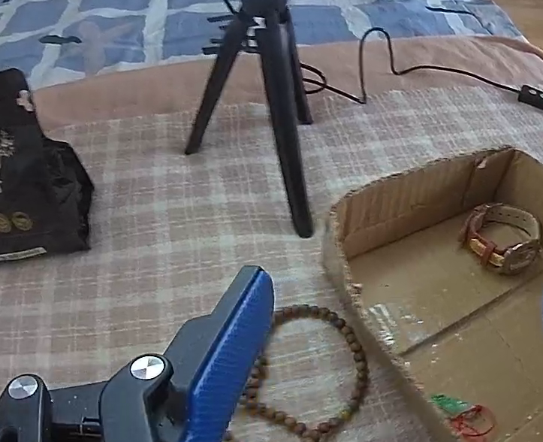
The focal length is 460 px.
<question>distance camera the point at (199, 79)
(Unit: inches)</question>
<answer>18.9 in</answer>
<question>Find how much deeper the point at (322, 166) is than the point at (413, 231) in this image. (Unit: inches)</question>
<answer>2.5 in</answer>
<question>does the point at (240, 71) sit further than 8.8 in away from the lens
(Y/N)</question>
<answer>Y</answer>
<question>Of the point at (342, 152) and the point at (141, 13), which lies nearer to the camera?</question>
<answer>the point at (342, 152)</answer>
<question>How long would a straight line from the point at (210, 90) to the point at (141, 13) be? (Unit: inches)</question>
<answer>14.5 in</answer>
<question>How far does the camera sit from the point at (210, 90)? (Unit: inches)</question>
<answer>14.0 in</answer>
